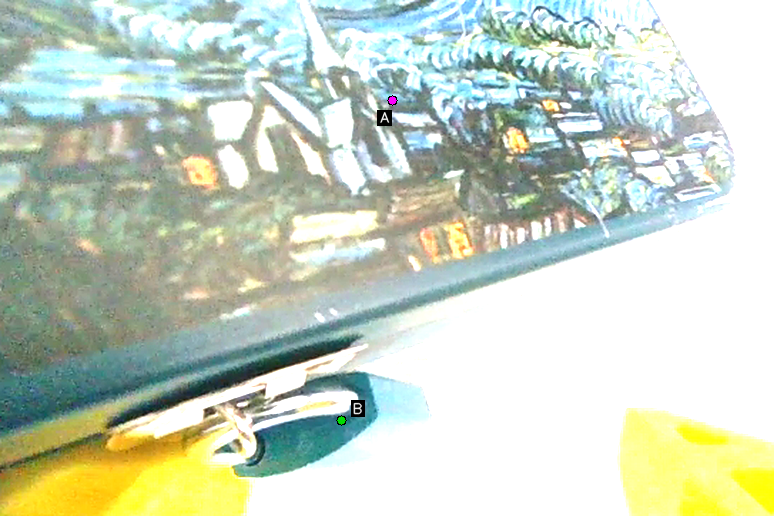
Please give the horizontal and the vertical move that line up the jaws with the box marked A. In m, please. 0.005 m to the left; 0.058 m up
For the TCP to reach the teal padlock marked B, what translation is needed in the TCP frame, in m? 0.013 m to the left; 0.016 m up; 0.012 m back
